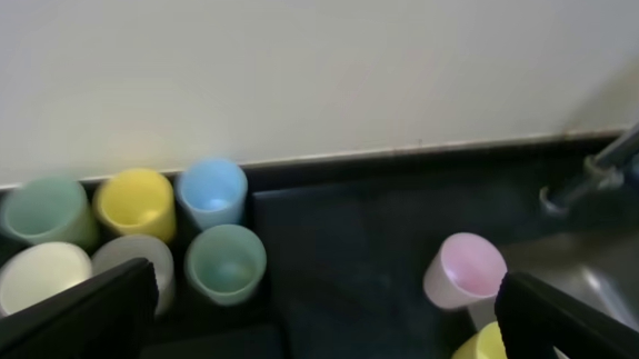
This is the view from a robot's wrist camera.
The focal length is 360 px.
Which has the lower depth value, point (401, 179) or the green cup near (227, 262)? The green cup near (227, 262).
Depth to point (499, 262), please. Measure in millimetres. About 432 millimetres.
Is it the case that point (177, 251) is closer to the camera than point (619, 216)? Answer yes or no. Yes.
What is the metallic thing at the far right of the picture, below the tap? It is a metal sink.
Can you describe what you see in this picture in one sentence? Several pastel-coloured cups stand on a dark surface in front of a pale wall, with a metal sink and part of a tap on the right and dark gripper fingers at the lower edges.
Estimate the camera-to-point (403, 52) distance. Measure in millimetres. About 406 millimetres.
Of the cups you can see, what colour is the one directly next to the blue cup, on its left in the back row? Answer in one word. Yellow
